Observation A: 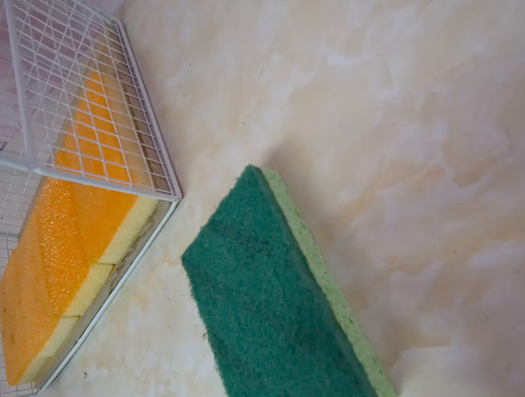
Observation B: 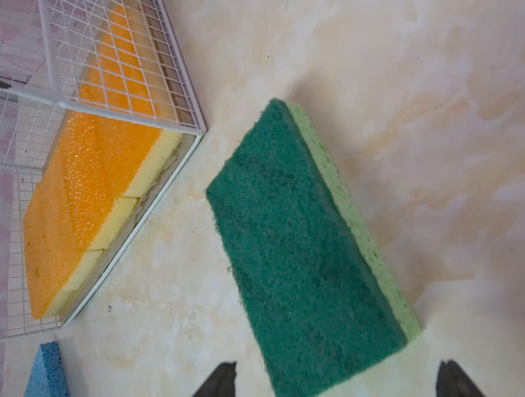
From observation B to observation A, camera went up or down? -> Up
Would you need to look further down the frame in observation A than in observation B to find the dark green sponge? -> Yes
